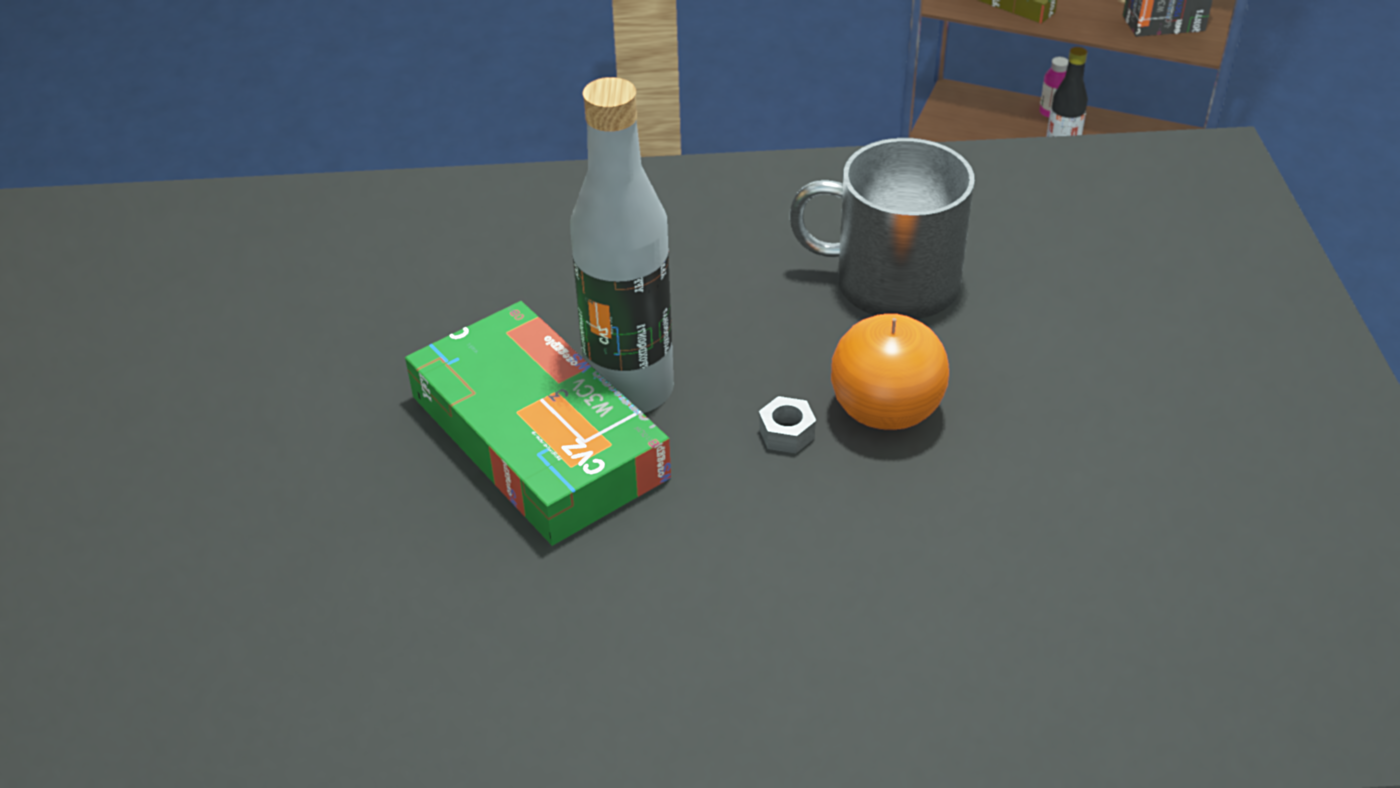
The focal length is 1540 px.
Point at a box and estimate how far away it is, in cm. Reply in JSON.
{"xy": [539, 421], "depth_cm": 96.8}
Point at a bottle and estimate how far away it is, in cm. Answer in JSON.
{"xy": [622, 254], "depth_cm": 93.1}
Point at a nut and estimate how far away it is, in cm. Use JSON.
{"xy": [787, 435], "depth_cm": 98.6}
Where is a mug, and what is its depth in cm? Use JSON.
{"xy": [892, 242], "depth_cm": 104.3}
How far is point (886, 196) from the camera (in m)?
1.12
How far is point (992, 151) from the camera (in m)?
1.23
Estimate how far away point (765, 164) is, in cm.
122.7
